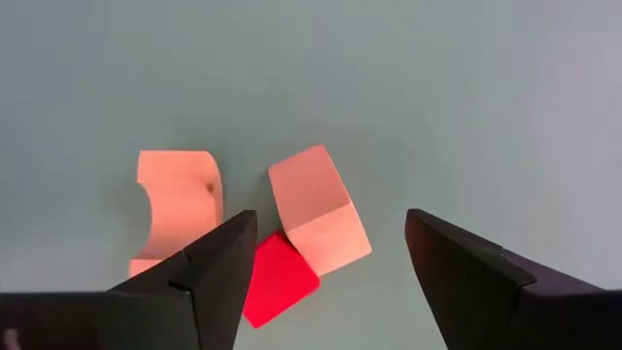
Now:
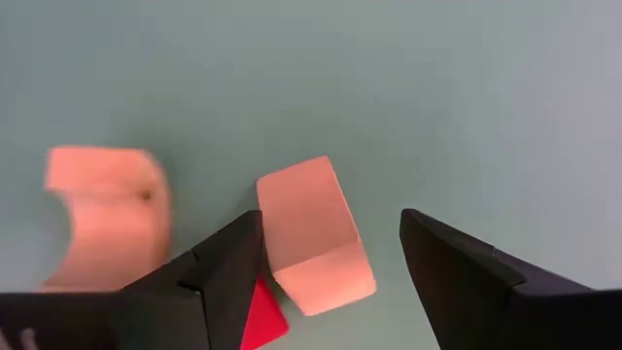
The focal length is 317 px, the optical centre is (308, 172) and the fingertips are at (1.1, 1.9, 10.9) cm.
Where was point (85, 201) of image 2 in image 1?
[164, 191]
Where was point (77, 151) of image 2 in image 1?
[157, 153]
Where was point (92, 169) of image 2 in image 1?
[169, 167]
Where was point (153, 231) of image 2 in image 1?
[215, 214]
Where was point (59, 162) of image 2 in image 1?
[144, 162]
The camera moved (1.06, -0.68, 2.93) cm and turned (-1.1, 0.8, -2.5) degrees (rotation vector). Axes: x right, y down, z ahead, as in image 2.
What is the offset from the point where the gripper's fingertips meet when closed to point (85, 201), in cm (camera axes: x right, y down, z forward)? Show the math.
In image 1: (164, 191)
Lens distortion: small
With the camera's turn undone = (164, 191) rotated by (1.1, -0.8, 2.5) degrees = (158, 179)
Parallax in x = 158 − 85 = 73 px
Pixels from centre = 158 − 308 = -150 px
Depth = (focal length × move right − pixels from centre × move ahead) / parallax = (317 × 1.06 − (-150) × 2.93) / 73 = (336.02 − (-439.5)) / 73 = 775.52 / 73 = 10.6 cm
Right of the camera = (x − centre x) × depth / focal length = (85 − 308) × 10.6 / 317 = -7.5 cm
Down from the camera = (y − centre y) × depth / focal length = (201 − 172) × 10.6 / 317 = 1.0 cm
From the fingertips = (right, down, depth) − fingertips = (-7.5, 1.0, 10.6) − (1.1, 1.9, 10.9) = (-8.6, -0.9, -0.3) cm
Is that point where the fingertips would close? no
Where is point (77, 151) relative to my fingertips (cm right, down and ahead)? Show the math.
In image 1: (157, 153)
Lens distortion: small
With the camera's turn undone = (157, 153) rotated by (1.1, -0.8, 2.5) degrees = (152, 140)
Parallax in x = 152 − 77 = 75 px
Pixels from centre = 152 − 308 = -156 px
Depth = (focal length × move right − pixels from centre × move ahead) / parallax = (317 × 1.06 − (-156) × 2.93) / 75 = (336.02 − (-457.08)) / 75 = 793.1 / 75 = 10.6 cm
Right of the camera = (x − centre x) × depth / focal length = (77 − 308) × 10.6 / 317 = -7.7 cm
Down from the camera = (y − centre y) × depth / focal length = (151 − 172) × 10.6 / 317 = -0.7 cm
From the fingertips = (right, down, depth) − fingertips = (-7.7, -0.7, 10.6) − (1.1, 1.9, 10.9) = (-8.8, -2.6, -0.3) cm
Is that point where the fingertips would close? no
